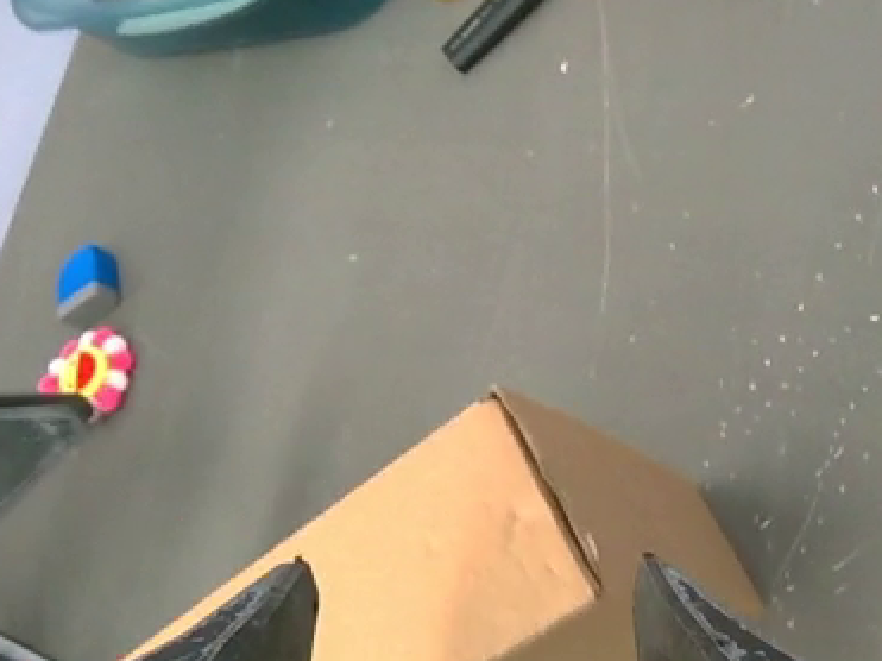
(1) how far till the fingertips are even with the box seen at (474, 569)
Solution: Measured along the approach axis, the fingertips are short of the box seen at (474, 569) by 47 mm.
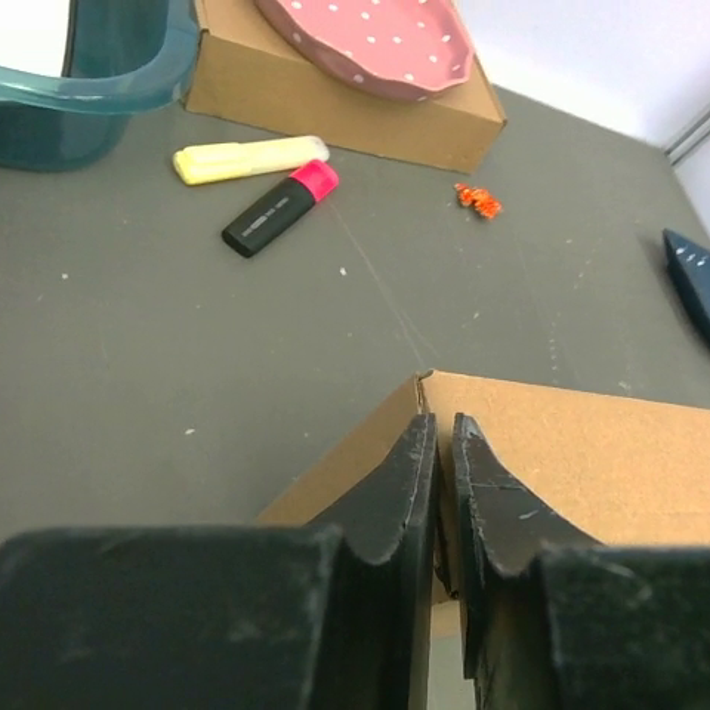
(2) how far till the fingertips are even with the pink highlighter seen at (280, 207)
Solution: Measured along the approach axis, the fingertips are short of the pink highlighter seen at (280, 207) by 243 mm.
